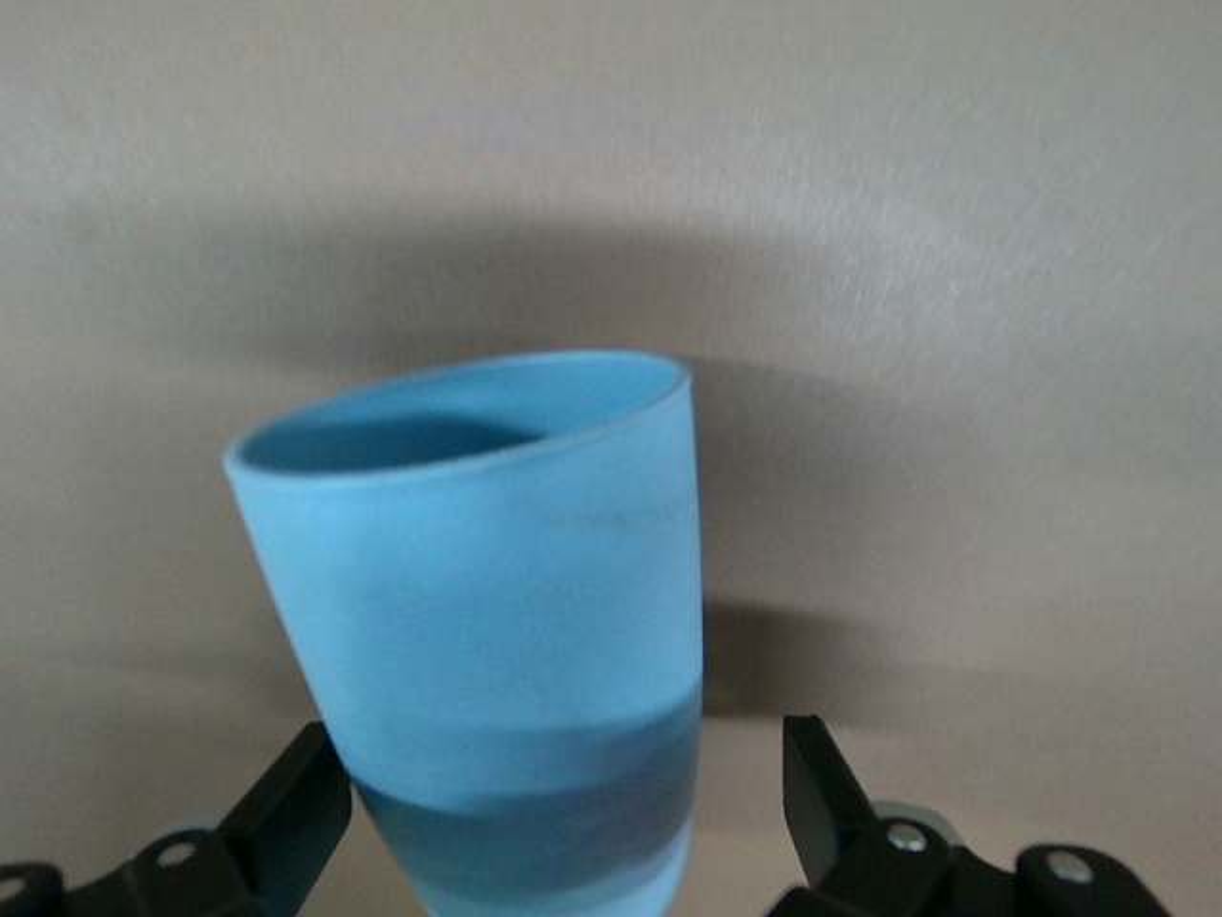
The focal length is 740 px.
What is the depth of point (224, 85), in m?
0.148
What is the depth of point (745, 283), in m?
0.149
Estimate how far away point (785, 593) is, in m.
0.164
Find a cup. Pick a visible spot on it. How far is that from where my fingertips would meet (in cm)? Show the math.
Where the fingertips would meet: at (566, 730), depth ≈ 16.4 cm
Cup: at (478, 572), depth ≈ 9.8 cm
Ahead = object depth - fingertip depth = 9.8 - 16.4 = -6.6 cm
Right of the fingertips ≈ -0.7 cm
Down from the fingertips ≈ -4.5 cm
Straight-line distance = sqrt(ahead^2 + right^2 + down^2) = sqrt((-6.6)^2 + (-0.7)^2 + (-4.5)^2) = 8.0 cm
